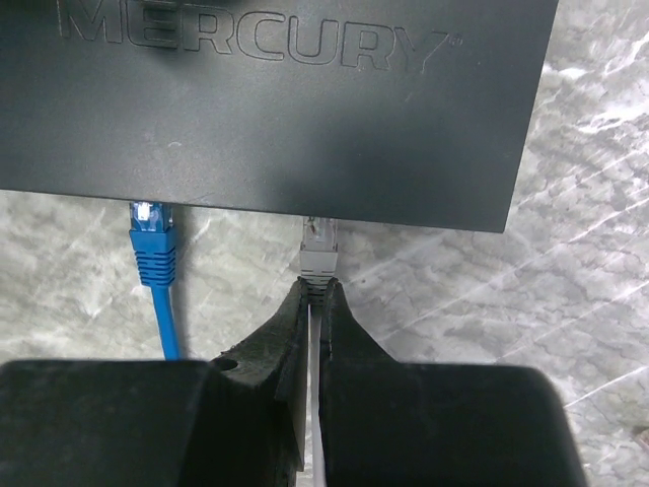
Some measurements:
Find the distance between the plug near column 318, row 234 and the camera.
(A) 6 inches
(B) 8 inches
(A) 6 inches
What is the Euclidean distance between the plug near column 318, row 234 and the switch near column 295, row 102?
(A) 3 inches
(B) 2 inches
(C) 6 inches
(B) 2 inches
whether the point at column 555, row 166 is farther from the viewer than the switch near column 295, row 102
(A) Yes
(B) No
(A) Yes
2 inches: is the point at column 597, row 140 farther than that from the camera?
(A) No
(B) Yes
(B) Yes
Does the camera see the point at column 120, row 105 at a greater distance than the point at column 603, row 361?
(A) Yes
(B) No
(B) No
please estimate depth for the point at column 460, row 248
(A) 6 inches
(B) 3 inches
(A) 6 inches
